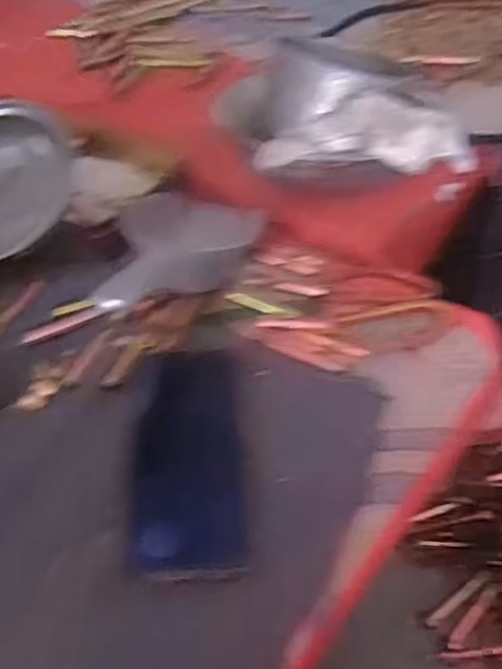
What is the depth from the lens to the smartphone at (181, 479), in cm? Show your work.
Edges: (187, 352), (187, 581)
True size across the view ≈ 14.9 cm
Apparent size = 581 - 352 = 229 px
Focal length ≈ 680 px
Depth = focal length · true size / apparent size = 680 · 14.9 / 229 = 44.2 cm
